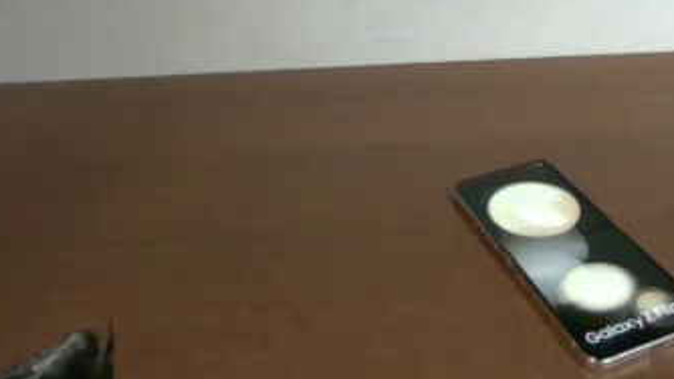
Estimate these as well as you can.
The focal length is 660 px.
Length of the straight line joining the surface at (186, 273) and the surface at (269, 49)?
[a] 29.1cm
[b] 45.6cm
a
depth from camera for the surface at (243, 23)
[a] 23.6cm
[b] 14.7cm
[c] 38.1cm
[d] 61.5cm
d
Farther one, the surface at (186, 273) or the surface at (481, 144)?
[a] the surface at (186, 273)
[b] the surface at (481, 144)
b
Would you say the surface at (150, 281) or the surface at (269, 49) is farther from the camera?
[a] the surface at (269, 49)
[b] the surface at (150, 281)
a
